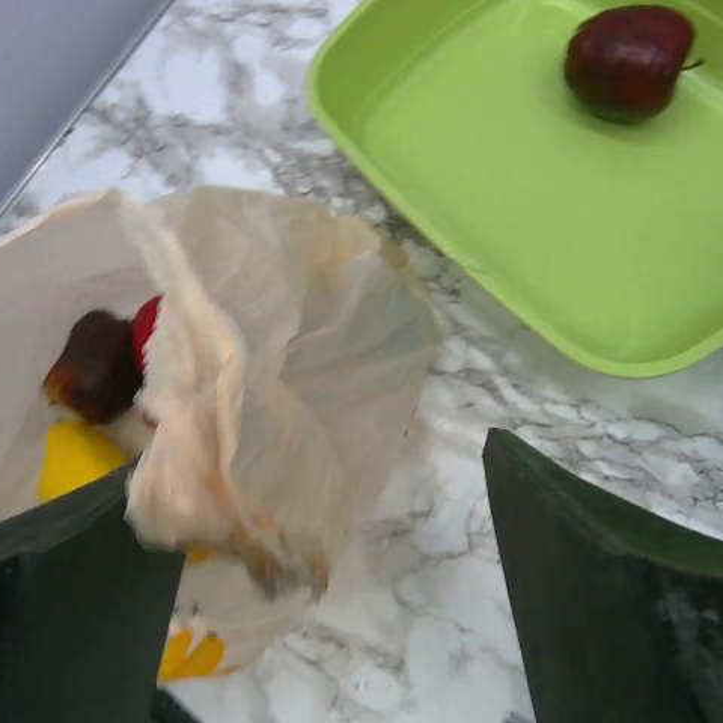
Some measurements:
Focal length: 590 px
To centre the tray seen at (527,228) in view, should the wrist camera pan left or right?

right

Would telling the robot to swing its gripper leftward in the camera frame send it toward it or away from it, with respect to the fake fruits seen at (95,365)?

toward it

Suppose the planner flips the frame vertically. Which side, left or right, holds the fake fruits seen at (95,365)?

left

